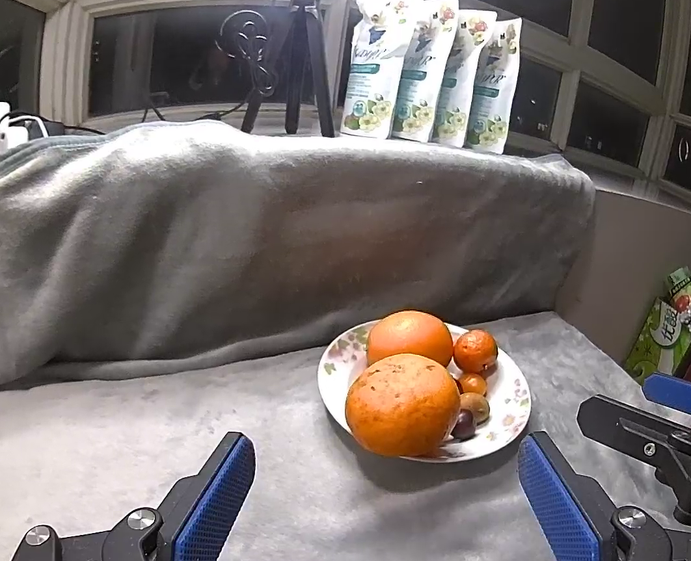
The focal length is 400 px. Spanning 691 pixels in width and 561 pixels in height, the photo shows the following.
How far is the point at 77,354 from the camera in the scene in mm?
316

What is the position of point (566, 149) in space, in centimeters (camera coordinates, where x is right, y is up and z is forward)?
(83.3, 53.7, 132.5)

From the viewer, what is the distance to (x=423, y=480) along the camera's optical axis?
252 mm

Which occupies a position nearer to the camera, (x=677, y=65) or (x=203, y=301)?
(x=203, y=301)

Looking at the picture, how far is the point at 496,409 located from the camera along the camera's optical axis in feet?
1.000

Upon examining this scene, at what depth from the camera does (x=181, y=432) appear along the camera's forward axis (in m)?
0.277

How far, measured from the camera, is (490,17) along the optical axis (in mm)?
457

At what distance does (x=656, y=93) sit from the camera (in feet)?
4.210

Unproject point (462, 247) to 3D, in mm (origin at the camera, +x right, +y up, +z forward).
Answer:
(123, 36, 409)

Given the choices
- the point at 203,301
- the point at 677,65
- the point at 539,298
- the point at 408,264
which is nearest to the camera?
the point at 203,301

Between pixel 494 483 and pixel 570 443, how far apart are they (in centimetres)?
9.2

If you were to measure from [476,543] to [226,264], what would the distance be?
0.282 m

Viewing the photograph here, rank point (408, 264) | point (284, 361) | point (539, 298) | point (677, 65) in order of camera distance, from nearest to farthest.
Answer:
point (284, 361) < point (408, 264) < point (539, 298) < point (677, 65)

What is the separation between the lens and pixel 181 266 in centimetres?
32.2

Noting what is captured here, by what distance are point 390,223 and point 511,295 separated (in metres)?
0.198

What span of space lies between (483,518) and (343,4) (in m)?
1.118

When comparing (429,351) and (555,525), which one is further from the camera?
(429,351)

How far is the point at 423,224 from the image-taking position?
382 mm

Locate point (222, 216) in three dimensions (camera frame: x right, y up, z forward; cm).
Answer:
(-9.9, 5.3, 31.1)

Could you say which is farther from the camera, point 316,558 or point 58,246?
point 58,246

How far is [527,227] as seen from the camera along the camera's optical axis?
16.73 inches

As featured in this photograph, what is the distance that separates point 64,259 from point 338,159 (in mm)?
243

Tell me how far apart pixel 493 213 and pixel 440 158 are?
89 millimetres
